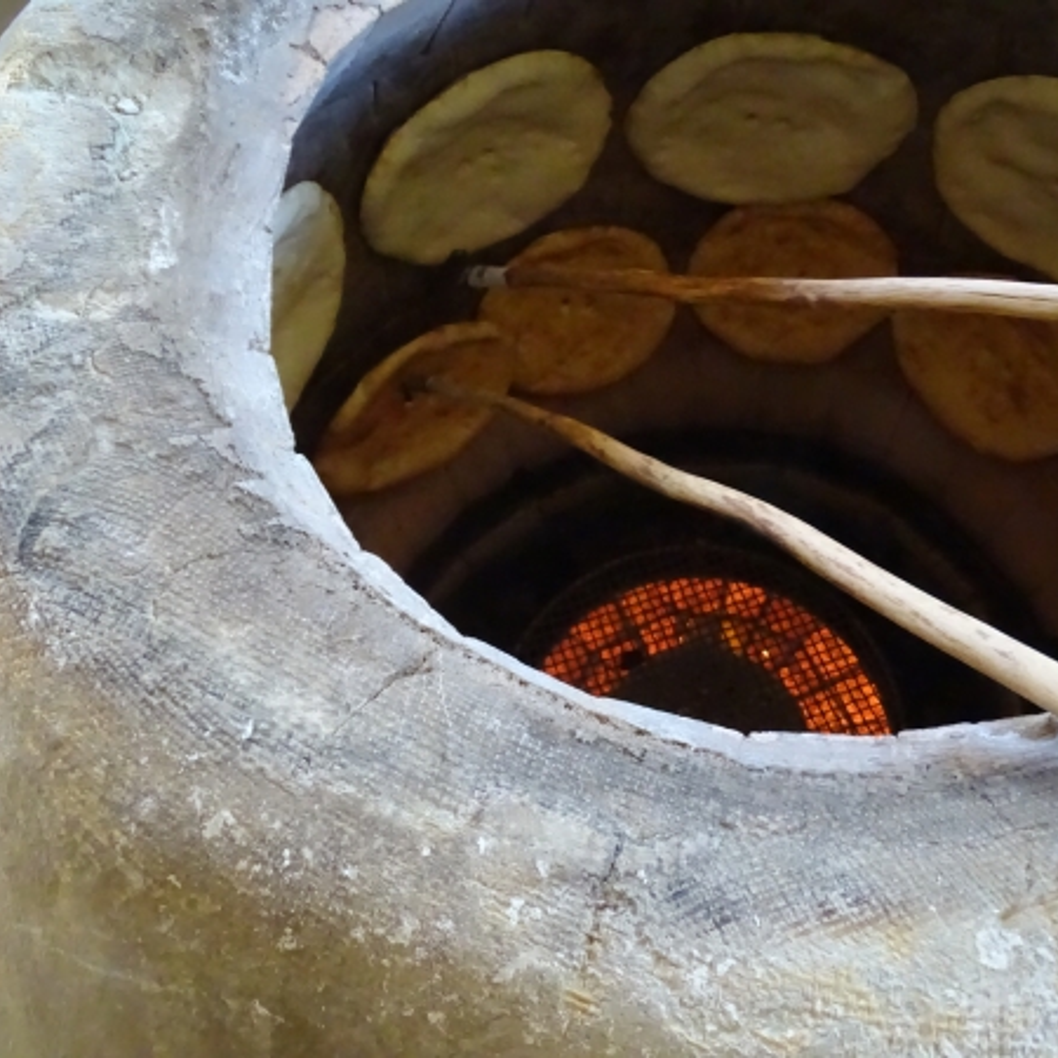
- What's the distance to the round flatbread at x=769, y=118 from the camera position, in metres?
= 1.66
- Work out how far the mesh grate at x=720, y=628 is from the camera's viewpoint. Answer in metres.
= 1.93
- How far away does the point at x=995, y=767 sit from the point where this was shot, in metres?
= 1.14
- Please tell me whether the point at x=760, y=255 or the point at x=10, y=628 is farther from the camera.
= point at x=760, y=255
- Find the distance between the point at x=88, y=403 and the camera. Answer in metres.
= 1.17
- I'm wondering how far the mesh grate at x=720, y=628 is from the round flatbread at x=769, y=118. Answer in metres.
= 0.52
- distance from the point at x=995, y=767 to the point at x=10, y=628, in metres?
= 0.57
